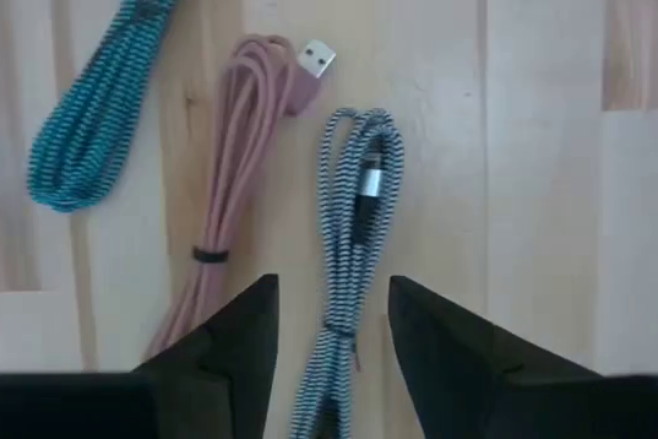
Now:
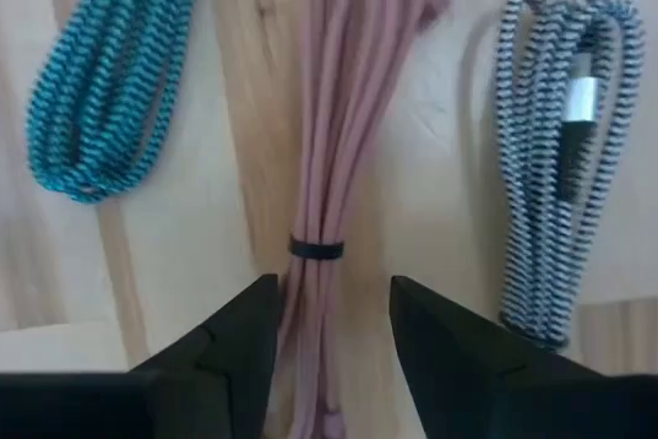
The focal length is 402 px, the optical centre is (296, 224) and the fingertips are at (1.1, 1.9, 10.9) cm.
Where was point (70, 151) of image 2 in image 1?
[54, 179]
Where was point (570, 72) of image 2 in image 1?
[362, 166]
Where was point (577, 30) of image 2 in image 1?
[365, 141]
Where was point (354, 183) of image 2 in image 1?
[238, 212]
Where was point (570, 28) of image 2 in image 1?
[362, 140]
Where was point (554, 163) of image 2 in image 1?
[349, 219]
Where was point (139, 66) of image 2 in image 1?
[104, 128]
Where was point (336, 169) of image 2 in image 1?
[228, 204]
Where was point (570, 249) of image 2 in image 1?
[359, 274]
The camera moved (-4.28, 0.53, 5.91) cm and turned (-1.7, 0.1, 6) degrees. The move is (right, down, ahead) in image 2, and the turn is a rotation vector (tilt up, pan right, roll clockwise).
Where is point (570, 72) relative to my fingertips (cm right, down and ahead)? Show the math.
Same point in image 1: (362, 166)
Lens distortion: small
Corrected for the turn = (362, 166) rotated by (1.7, -0.1, -6) degrees = (355, 147)
Shift in x = 355 - 570 = -215 px
Pixels from centre = 355 - 296 = 59 px
Depth = (focal length · move right - pixels from centre · move ahead) / shift = (402 · (-4.28) - 59 · 5.91) / (-215) = (-1720.56 - 348.69) / (-215) = -2069.25 / (-215) = 9.6 cm
Right of the camera = (x - centre x) · depth / focal length = (570 - 296) · 9.6 / 402 = 6.5 cm
Down from the camera = (y - centre y) · depth / focal length = (72 - 224) · 9.6 / 402 = -3.6 cm
Offset = (right, down, depth) - fingertips = (6.5, -3.6, 9.6) - (1.1, 1.9, 10.9) = (5.4, -5.5, -1.3) cm
Between the fingers? no
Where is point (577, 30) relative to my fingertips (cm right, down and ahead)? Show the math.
Same point in image 1: (365, 141)
Lens distortion: small
Corrected for the turn = (365, 141) rotated by (1.7, -0.1, -6) degrees = (355, 122)
Shift in x = 355 - 577 = -222 px
Pixels from centre = 355 - 296 = 59 px
Depth = (focal length · move right - pixels from centre · move ahead) / shift = (402 · (-4.28) - 59 · 5.91) / (-222) = (-1720.56 - 348.69) / (-222) = -2069.25 / (-222) = 9.3 cm
Right of the camera = (x - centre x) · depth / focal length = (577 - 296) · 9.3 / 402 = 6.5 cm
Down from the camera = (y - centre y) · depth / focal length = (30 - 224) · 9.3 / 402 = -4.5 cm
Offset = (right, down, depth) - fingertips = (6.5, -4.5, 9.3) - (1.1, 1.9, 10.9) = (5.4, -6.4, -1.6) cm
Between the fingers? no
